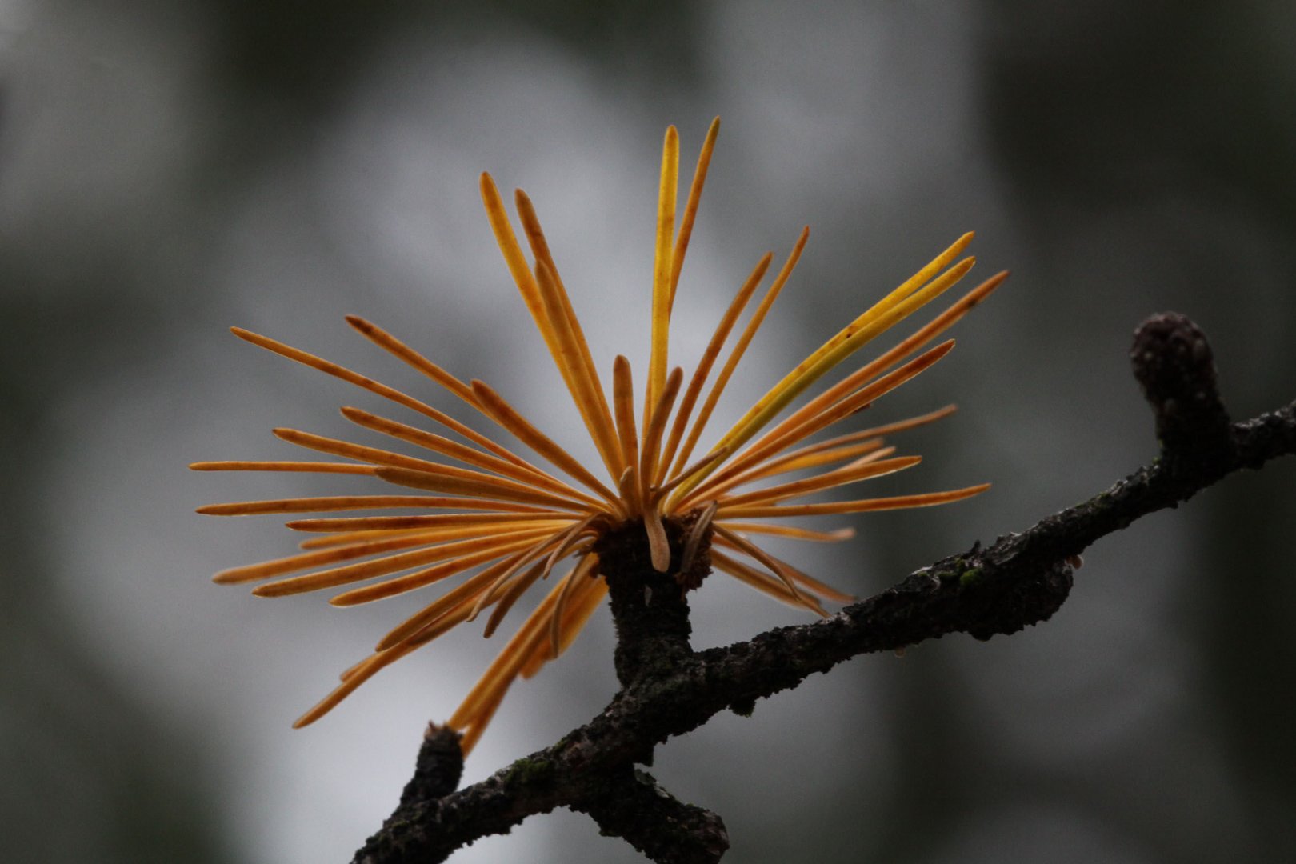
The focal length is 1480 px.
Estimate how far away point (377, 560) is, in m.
0.085
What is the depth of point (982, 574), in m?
0.074
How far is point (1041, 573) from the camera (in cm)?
7.5
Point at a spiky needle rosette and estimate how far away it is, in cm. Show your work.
Location: (631, 450)
Edge pixels: (217, 579), (1001, 282)
Apparent span = √((1001 − 217)² + (579 − 282)²) = 838 px
Actual span ≈ 4.8 cm
Depth = focal length × actual span ÷ apparent span = 1480 × 4.8 ÷ 838 = 8.5 cm
